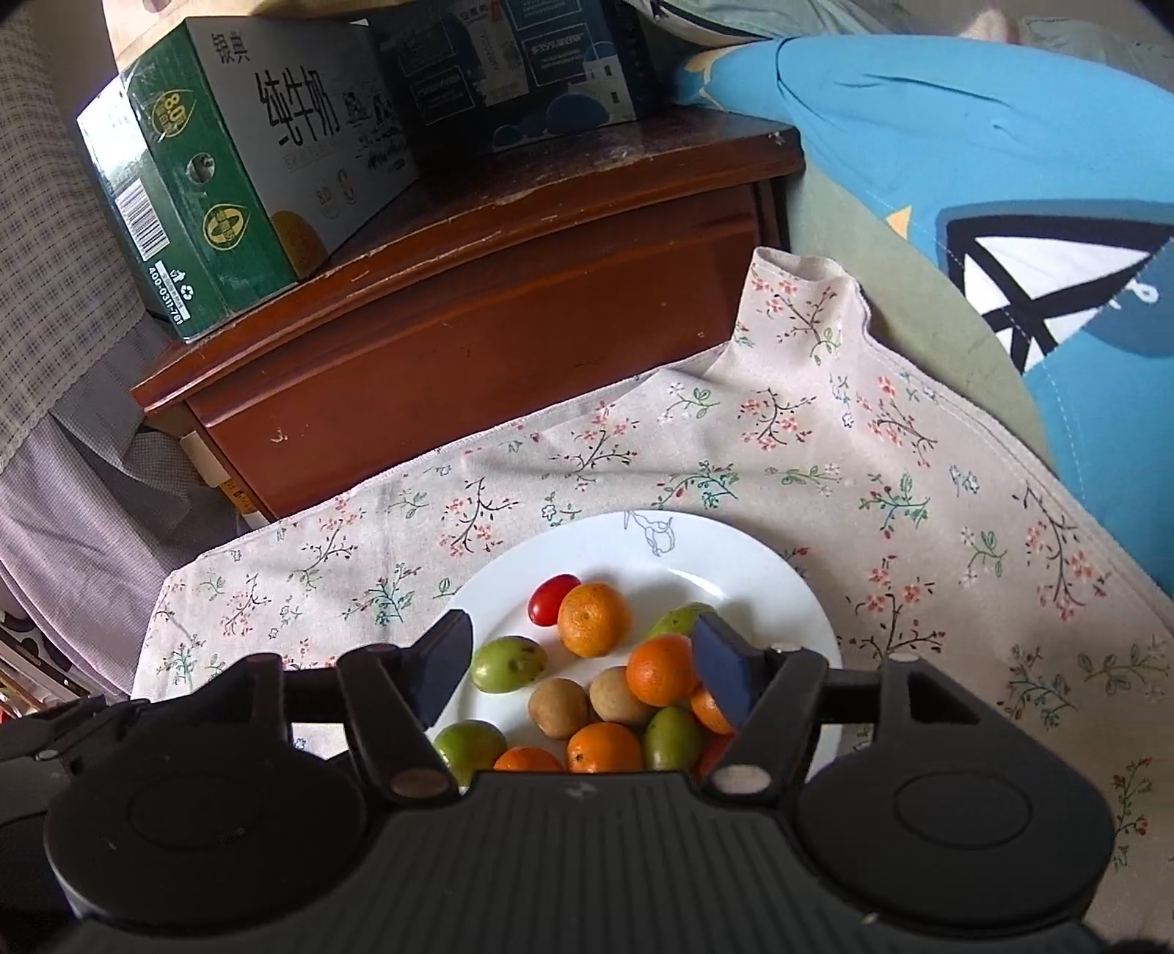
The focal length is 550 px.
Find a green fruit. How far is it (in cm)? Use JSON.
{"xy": [509, 664], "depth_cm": 23.6}
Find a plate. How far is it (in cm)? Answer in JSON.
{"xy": [742, 569], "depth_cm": 25.3}
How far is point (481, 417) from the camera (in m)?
0.39
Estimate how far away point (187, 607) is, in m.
0.37
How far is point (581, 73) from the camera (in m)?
0.38
